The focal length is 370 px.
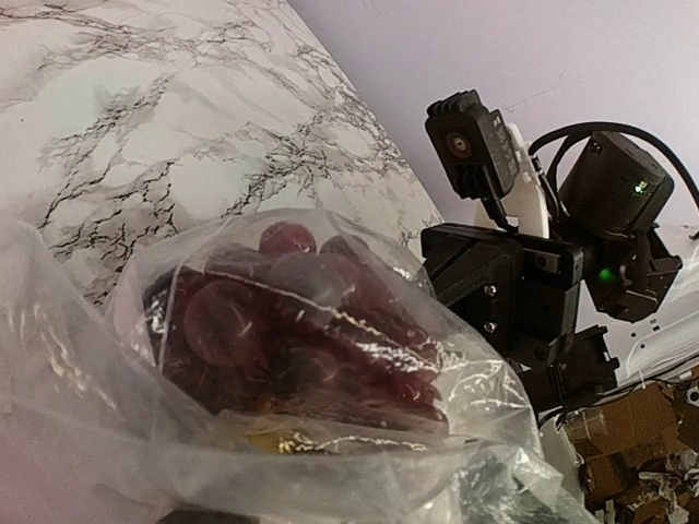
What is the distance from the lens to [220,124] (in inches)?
9.30

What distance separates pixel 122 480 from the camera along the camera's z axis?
0.089m

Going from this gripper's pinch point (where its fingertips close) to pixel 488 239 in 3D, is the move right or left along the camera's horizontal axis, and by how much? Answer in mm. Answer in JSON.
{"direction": "right", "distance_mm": 69}

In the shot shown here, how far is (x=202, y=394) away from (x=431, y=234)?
6.49 inches

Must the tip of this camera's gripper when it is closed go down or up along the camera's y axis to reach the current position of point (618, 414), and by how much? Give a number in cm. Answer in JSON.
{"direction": "down", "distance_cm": 89.2}

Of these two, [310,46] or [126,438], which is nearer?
[126,438]

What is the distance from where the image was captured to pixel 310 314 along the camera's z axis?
0.098 m

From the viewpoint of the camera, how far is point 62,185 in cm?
12.9

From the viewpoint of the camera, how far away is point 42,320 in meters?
0.100

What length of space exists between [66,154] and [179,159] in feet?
0.232

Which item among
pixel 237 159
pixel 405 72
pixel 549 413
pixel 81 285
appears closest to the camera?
pixel 81 285

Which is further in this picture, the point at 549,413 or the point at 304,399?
the point at 549,413

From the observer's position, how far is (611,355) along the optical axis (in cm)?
34.8

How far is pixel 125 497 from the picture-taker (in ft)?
0.291

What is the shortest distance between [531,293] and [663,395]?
99.87 inches

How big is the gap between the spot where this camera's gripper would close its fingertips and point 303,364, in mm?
32

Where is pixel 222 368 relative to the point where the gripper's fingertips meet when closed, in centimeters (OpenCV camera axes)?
(-3.9, -2.5, 0.3)

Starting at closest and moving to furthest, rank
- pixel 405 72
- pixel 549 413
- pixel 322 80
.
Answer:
pixel 549 413
pixel 322 80
pixel 405 72

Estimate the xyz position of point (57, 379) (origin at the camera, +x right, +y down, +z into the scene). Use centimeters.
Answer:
(-10.5, 3.9, 9.6)

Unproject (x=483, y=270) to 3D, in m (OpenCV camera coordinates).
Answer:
(0.061, 0.000, 0.171)

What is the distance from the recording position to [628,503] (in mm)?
1996

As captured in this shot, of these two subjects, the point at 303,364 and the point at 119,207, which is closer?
the point at 303,364

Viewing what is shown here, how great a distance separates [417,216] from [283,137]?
0.225 m

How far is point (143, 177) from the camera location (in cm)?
16.9

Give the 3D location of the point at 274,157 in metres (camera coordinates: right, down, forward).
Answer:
(-0.064, -0.087, 0.273)

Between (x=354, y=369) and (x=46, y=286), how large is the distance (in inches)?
4.77

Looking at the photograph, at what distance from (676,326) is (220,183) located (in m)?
0.474
